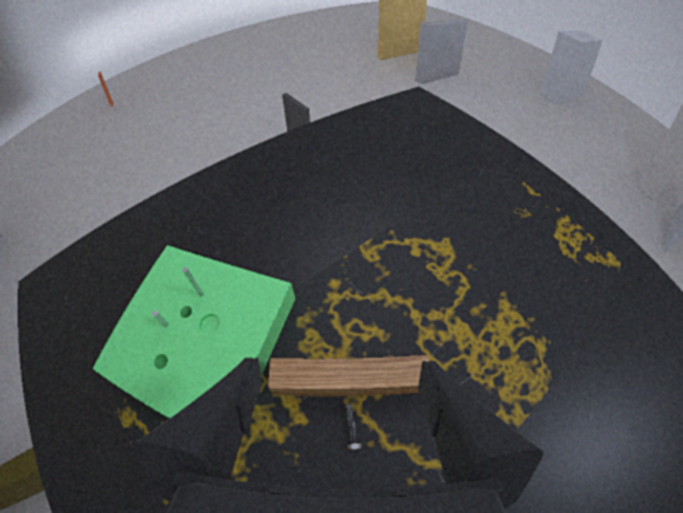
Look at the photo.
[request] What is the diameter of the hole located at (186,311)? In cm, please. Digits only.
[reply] 1.2
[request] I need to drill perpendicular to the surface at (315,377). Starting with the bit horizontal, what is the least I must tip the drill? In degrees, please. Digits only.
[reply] 90
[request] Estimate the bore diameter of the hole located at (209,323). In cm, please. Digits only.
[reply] 1.8
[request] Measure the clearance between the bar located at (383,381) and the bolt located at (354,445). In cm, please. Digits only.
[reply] 0.8
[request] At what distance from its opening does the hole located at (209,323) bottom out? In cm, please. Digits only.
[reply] 0.4
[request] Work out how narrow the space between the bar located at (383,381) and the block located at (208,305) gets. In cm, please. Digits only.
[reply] 1.0
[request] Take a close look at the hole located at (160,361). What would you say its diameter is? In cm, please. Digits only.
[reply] 1.3
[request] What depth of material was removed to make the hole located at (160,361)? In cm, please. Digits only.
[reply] 1.0
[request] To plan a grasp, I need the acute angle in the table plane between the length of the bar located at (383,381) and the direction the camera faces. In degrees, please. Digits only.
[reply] 89
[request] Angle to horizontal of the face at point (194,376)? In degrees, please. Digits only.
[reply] 0
